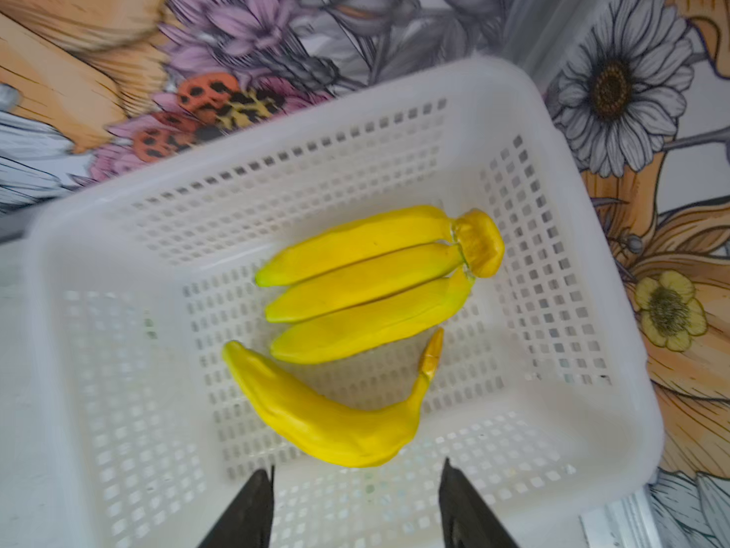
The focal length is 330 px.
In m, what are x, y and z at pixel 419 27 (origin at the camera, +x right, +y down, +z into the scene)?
(0.046, -0.193, 0.294)

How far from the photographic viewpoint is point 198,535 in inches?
9.55

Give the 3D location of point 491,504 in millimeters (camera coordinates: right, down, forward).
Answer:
(76, 130, 196)

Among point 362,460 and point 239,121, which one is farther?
point 239,121

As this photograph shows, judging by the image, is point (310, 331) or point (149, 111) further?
point (149, 111)

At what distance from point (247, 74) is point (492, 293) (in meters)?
0.274

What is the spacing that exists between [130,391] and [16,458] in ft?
0.600

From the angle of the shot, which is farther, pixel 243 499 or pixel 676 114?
pixel 676 114

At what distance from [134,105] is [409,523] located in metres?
0.366

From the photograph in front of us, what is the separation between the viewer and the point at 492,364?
0.298 m

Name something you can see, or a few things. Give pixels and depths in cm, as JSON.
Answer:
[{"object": "single curved yellow banana", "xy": [326, 419], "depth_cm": 24.0}, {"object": "white perforated plastic basket", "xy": [353, 136], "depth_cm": 25.6}]

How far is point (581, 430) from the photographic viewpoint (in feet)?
0.699

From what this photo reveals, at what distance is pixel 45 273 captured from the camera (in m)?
0.222

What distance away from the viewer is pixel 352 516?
221 millimetres

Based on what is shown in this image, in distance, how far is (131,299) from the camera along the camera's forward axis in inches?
10.52

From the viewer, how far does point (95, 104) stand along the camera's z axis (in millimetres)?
274

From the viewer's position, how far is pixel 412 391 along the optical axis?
0.267 m

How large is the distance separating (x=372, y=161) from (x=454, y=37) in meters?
0.133
